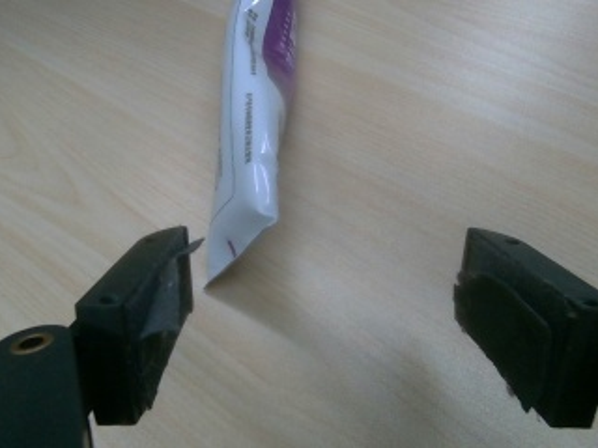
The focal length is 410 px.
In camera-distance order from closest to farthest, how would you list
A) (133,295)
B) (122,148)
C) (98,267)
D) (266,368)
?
(133,295)
(266,368)
(98,267)
(122,148)

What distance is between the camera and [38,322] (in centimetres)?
14.1

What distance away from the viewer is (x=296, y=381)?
5.05 inches

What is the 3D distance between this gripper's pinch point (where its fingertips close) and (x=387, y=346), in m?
0.045

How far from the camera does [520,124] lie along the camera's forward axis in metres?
0.175

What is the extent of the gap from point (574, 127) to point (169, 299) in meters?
0.178

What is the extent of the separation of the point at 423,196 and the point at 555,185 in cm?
5.1

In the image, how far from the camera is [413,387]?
0.414 ft

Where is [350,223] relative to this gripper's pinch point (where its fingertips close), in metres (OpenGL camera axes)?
(0.014, 0.007, -0.043)

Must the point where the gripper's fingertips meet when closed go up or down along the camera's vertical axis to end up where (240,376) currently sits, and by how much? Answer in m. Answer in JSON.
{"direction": "down", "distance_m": 0.043}

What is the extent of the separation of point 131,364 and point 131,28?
21.7 cm

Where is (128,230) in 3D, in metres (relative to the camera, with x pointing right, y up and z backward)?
(-0.068, -0.003, -0.159)

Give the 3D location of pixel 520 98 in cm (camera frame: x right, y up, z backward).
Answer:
(9.9, 5.6, -18.3)

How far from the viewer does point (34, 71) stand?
0.690 ft

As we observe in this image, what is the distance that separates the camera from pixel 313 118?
0.183 m

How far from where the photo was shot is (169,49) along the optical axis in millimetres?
214

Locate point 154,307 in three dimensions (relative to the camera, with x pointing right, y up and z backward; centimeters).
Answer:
(-2.7, -1.5, -7.4)

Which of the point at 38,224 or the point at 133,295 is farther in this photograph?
the point at 38,224

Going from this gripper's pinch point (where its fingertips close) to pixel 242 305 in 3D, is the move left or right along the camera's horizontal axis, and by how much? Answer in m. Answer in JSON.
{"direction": "left", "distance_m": 0.025}

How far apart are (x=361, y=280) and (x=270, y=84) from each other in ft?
0.259

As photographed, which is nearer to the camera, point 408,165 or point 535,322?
point 535,322

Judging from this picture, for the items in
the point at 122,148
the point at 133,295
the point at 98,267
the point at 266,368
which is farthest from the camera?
the point at 122,148

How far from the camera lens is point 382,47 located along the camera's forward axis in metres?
0.205

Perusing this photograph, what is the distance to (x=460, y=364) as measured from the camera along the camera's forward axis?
0.422ft

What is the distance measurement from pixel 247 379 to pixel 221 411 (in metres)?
0.012

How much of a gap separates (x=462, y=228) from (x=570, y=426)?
9.0 centimetres

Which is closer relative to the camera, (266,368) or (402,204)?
(266,368)
